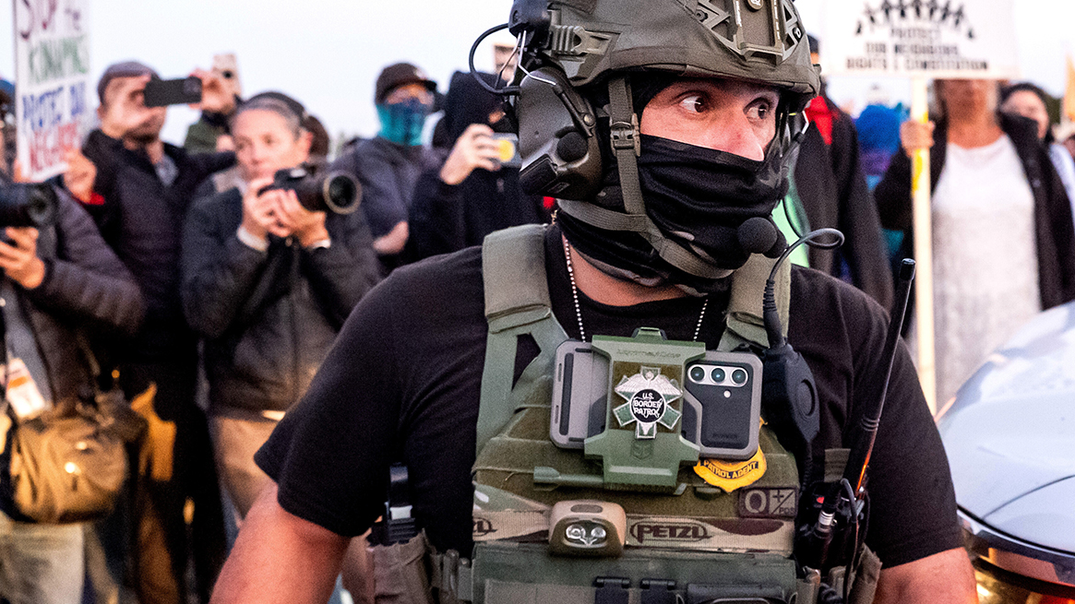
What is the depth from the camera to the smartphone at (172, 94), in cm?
360.0
